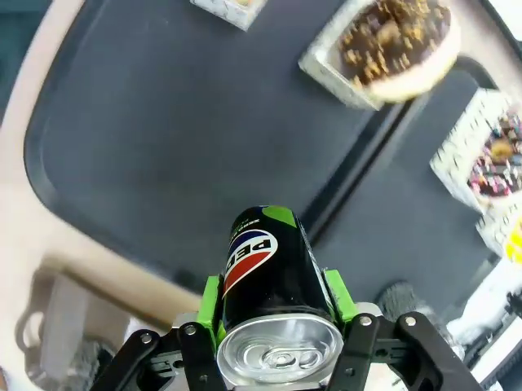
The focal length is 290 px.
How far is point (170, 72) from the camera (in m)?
0.199
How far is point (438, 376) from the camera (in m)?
0.069
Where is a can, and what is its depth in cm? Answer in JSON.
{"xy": [283, 338], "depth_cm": 10.0}
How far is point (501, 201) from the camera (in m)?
0.197
